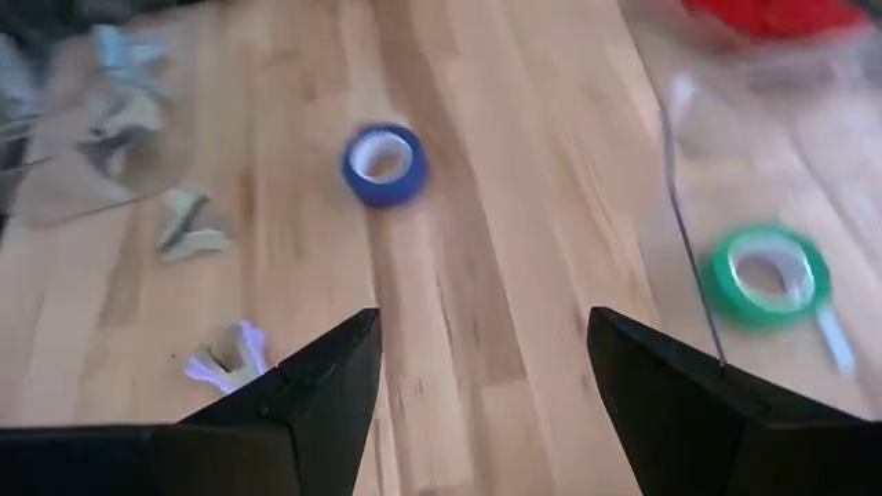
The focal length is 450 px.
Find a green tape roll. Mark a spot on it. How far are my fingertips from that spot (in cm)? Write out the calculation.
Where the fingertips would meet: pixel (492, 324), depth ≈ 10.9 cm
Green tape roll: pixel (769, 243), depth ≈ 26.4 cm
Forward = object depth - fingertip depth = 26.4 - 10.9 = 15.5 cm
Right of the fingertips ≈ 18.0 cm
Down from the fingertips ≈ -2.1 cm
Total distance = √(forward² + right² + down²) = √(15.5² + 18.0² + (-2.1)²) = 23.8 cm
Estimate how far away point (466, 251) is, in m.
0.315
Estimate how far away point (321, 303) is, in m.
0.314
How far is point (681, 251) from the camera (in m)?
0.294
